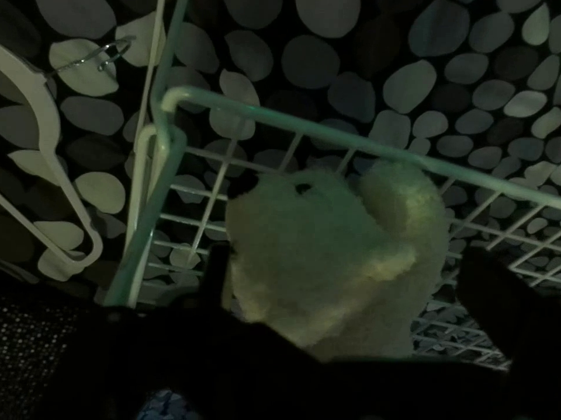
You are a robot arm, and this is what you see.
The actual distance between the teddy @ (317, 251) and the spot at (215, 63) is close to 9.0 inches.
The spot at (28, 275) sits 22.1 inches from the camera.
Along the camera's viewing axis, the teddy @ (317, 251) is 7.3 inches out.
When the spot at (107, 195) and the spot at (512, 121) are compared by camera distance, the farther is the spot at (107, 195).
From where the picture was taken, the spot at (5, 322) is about 22.2 inches away.
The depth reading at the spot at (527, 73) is 13.2 inches.
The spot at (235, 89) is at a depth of 14.5 inches.
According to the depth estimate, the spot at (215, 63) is 13.8 inches from the camera.
